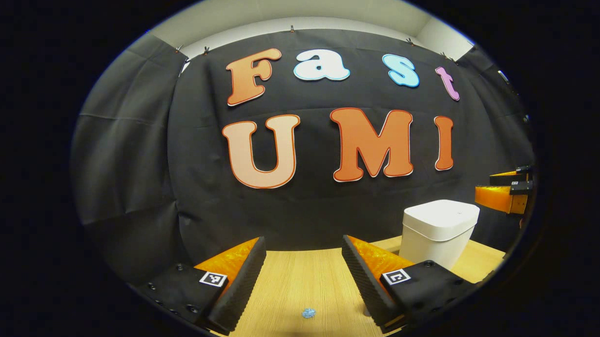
(1) Which is closest to the camera between the light wooden desktop at pixel (302, 280) and point (415, 152)?
Solution: the light wooden desktop at pixel (302, 280)
(2) How far away from the viewer does point (287, 285) sit?
Solution: approx. 418 millimeters
(3) Please tell me the depth of point (357, 214) as seen from the camera.
Solution: approx. 623 millimeters
(4) What is the depth value of point (245, 250)?
Solution: approx. 115 millimeters
(5) Depth to point (300, 109), please.
Solution: approx. 591 millimeters
(6) Which is further off, point (231, 279) or point (193, 244)?
Solution: point (193, 244)
(7) From the light wooden desktop at pixel (302, 280), how far is point (287, 285)?
Solution: approx. 63 millimeters
